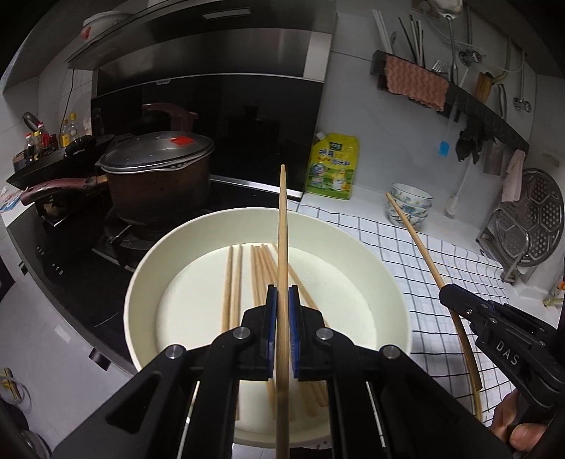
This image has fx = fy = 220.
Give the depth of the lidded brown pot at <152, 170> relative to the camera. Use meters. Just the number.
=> 0.221
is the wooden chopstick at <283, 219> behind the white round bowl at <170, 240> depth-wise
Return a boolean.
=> false
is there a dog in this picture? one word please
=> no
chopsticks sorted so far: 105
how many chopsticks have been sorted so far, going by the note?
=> 105 chopsticks
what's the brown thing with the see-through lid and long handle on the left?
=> it's a cooking pot sitting on the stove.
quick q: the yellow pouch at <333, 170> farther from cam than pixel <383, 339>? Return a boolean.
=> true
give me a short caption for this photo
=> gripper over a bowl of chopsticks
